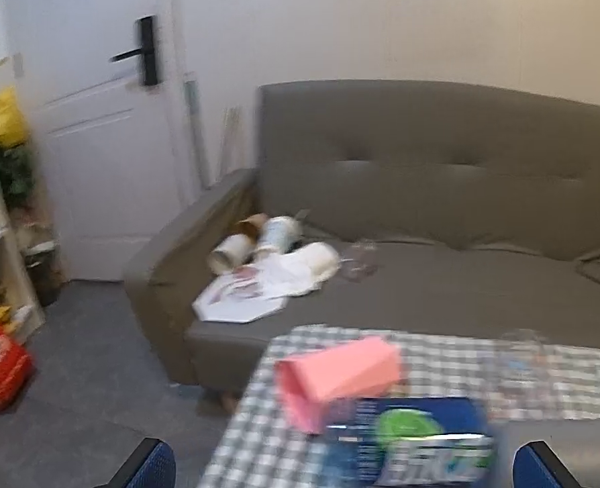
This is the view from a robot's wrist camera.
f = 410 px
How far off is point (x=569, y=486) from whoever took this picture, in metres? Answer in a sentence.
Seen from the camera, point (x=569, y=486) lies at a depth of 0.067 m.
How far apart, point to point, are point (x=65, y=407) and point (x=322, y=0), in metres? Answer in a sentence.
Measured point to point, point (x=65, y=407) and point (x=322, y=0) are 1.413 m apart.
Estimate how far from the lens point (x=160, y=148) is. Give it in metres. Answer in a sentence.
From where the picture was taken, point (x=160, y=148) is about 1.395 m away.
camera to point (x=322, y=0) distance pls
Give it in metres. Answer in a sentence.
Point (x=322, y=0) has a depth from the camera of 1.054 m.
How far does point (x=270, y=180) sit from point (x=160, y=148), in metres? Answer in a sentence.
Measured in 3D, the distance from point (x=160, y=148) to point (x=270, y=180) is 0.490 m.
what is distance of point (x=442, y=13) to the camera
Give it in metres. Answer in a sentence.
Relative to the camera, point (x=442, y=13) sits at a depth of 0.975 m.
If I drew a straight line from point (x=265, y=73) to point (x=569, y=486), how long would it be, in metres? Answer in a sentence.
Between point (x=265, y=73) and point (x=569, y=486), the distance is 1.277 m.
